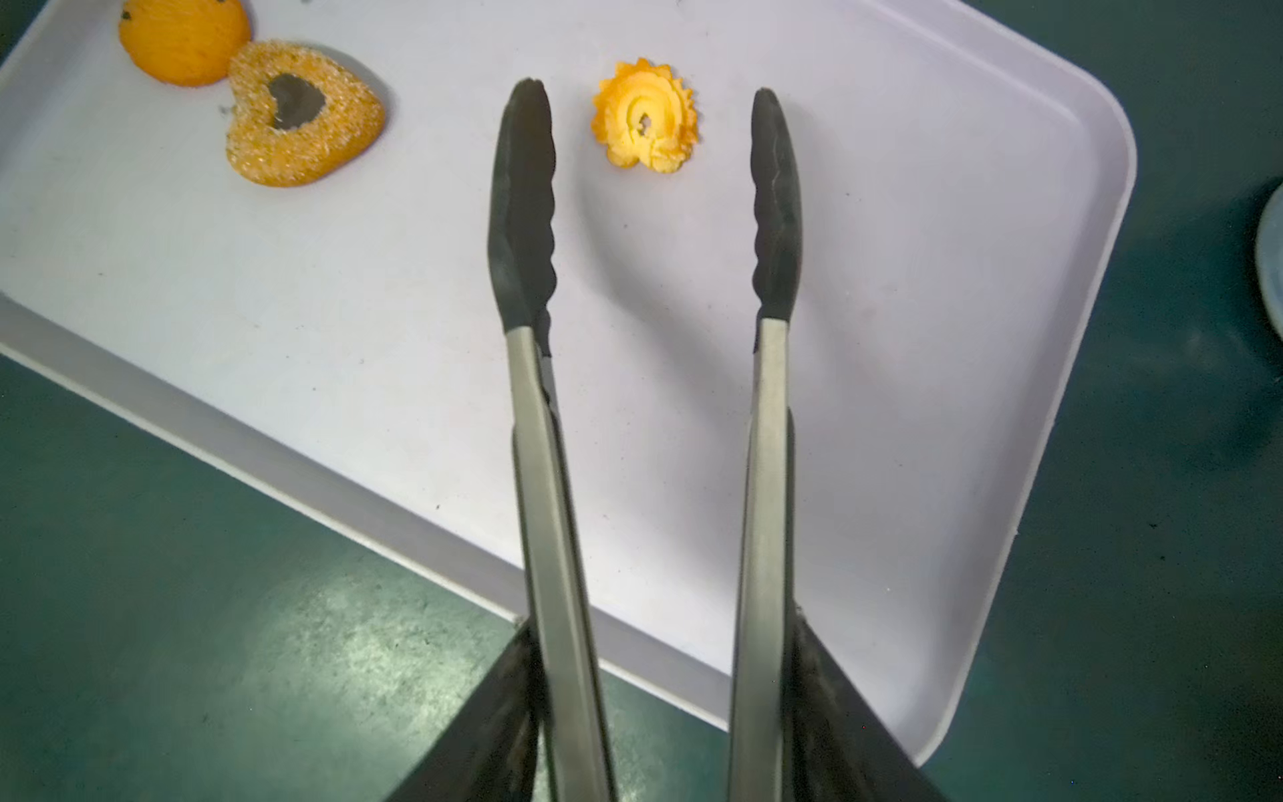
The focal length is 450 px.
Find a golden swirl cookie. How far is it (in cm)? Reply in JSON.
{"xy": [305, 115], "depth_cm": 16.6}
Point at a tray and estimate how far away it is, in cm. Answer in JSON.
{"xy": [282, 324], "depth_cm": 16.4}
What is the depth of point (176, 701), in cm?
15.1
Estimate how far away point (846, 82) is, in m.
0.192
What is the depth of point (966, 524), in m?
0.175
